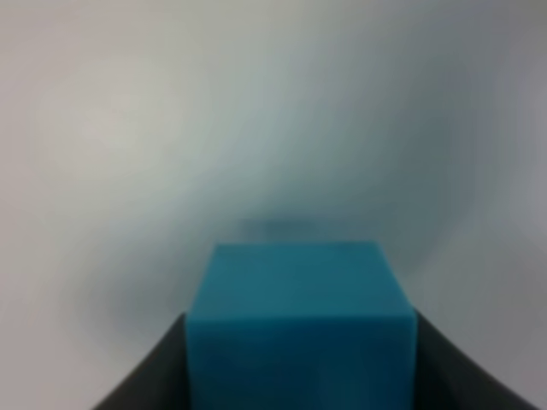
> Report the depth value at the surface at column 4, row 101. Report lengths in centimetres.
14.3
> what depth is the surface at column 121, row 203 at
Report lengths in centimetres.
15.1
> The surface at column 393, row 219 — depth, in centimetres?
15.8
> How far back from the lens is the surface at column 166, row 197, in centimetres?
15.1
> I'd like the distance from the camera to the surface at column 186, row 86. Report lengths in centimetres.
14.5
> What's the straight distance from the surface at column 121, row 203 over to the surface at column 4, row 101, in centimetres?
4.1
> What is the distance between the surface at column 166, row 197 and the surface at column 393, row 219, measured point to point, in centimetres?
6.8
